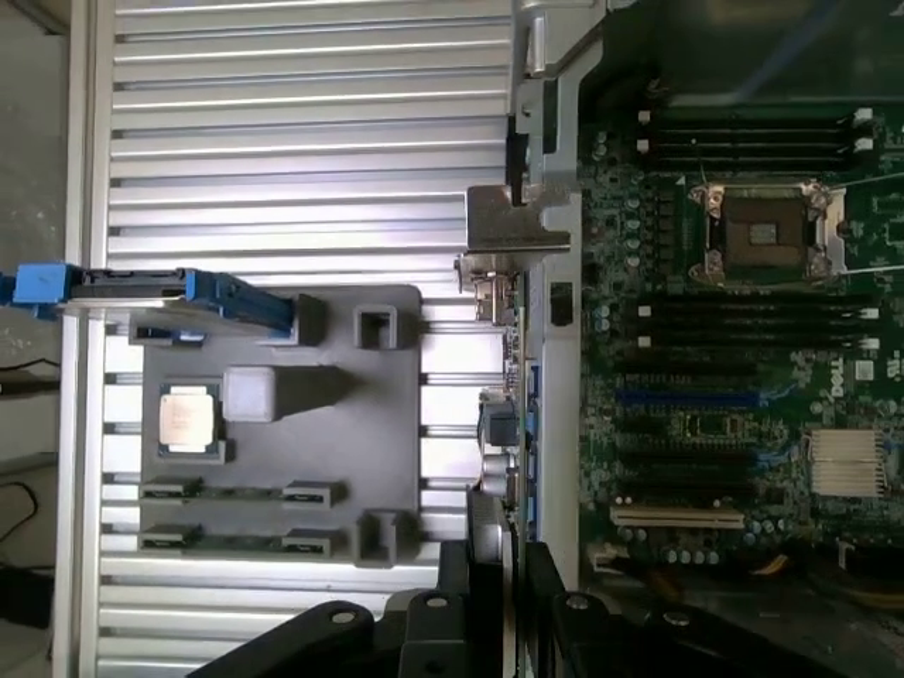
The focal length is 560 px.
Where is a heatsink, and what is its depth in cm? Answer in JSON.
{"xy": [849, 458], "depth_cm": 36.7}
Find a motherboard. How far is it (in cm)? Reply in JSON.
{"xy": [742, 345], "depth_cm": 38.2}
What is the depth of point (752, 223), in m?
0.384
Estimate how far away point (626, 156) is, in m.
0.391
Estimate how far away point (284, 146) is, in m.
0.432
